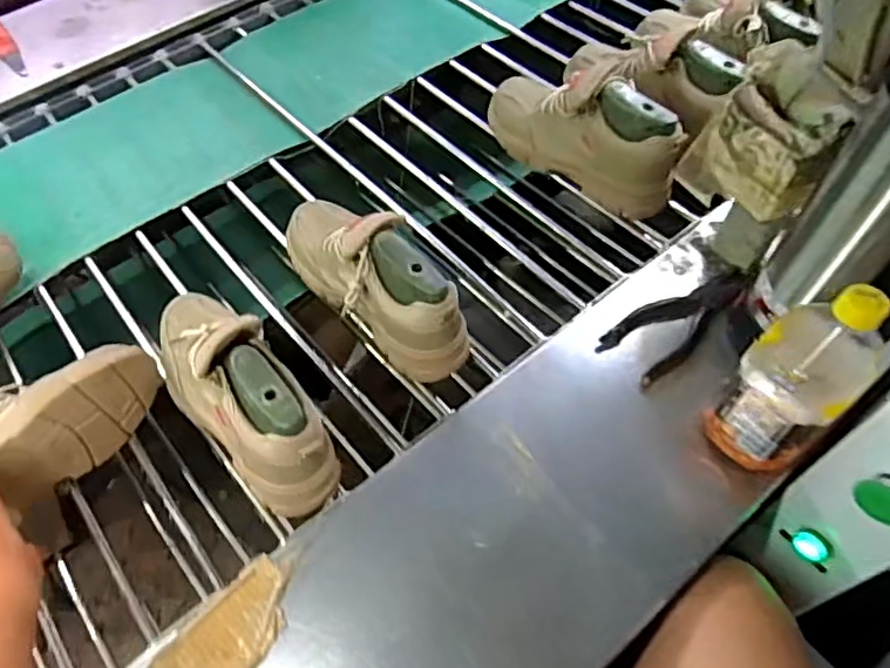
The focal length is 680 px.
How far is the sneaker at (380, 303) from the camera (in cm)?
73.6
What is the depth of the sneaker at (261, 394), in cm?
65.7
